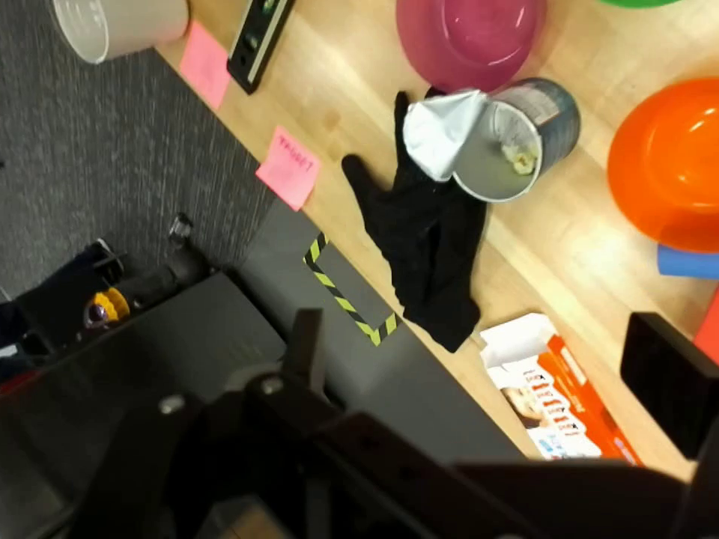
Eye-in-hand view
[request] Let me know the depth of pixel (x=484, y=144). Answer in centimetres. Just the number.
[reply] 44.9
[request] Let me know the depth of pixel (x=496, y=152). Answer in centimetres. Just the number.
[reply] 45.9
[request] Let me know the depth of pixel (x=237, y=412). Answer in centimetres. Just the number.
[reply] 11.1
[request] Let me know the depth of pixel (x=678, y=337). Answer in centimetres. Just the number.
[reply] 13.7
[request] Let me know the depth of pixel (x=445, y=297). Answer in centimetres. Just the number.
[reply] 58.0
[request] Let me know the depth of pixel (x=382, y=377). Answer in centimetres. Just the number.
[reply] 244.0
